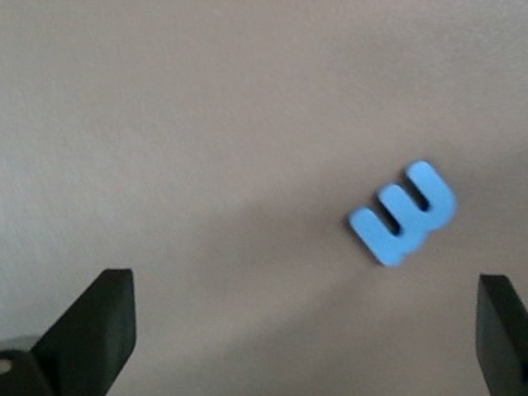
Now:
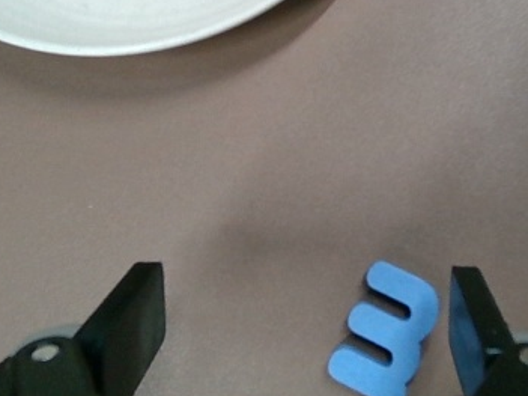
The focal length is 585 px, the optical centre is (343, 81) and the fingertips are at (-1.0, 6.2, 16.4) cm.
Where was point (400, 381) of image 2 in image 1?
[401, 252]
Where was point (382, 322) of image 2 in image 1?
[406, 206]
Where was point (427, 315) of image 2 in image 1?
[442, 215]
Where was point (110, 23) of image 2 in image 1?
out of view
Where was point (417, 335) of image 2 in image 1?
[429, 226]
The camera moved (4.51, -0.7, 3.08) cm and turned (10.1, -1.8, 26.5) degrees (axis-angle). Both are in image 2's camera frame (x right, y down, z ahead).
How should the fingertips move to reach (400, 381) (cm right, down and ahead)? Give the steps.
Match in image 1: (401, 252)
Lens distortion: small
With the camera's turn undone = (401, 252) rotated by (-10.1, 1.8, -26.5) degrees = (523, 316)
Shift in x = 523 - 400 = 123 px
Pixels from centre = 523 - 343 = 180 px
Depth = (focal length * move right - pixels from centre * move ahead) / shift = (585 * 4.51 - 180 * 3.08) / 123 = (2638.35 - 554.4) / 123 = 2083.95 / 123 = 16.9 cm
Right of the camera = (x - centre x) * depth / focal length = (400 - 343) * 16.9 / 585 = 1.6 cm
Down from the camera = (y - centre y) * depth / focal length = (381 - 81) * 16.9 / 585 = 8.7 cm
Offset = (right, down, depth) - fingertips = (1.6, 8.7, 16.9) - (-1.0, 6.2, 16.4) = (2.6, 2.5, 0.5) cm
Would the fingertips close on that exact spot? no
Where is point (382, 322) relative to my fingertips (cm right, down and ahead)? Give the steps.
Match in image 1: (406, 206)
Lens distortion: small
With the camera's turn undone = (406, 206) rotated by (-10.1, 1.8, -26.5) degrees = (504, 267)
Shift in x = 504 - 382 = 122 px
Pixels from centre = 504 - 343 = 161 px
Depth = (focal length * move right - pixels from centre * move ahead) / shift = (585 * 4.51 - 161 * 3.08) / 122 = (2638.35 - 495.88) / 122 = 2142.47 / 122 = 17.6 cm
Right of the camera = (x - centre x) * depth / focal length = (382 - 343) * 17.6 / 585 = 1.2 cm
Down from the camera = (y - centre y) * depth / focal length = (322 - 81) * 17.6 / 585 = 7.3 cm
Offset = (right, down, depth) - fingertips = (1.2, 7.3, 17.6) - (-1.0, 6.2, 16.4) = (2.2, 1.1, 1.2) cm
Would the fingertips close on that exact spot? maybe
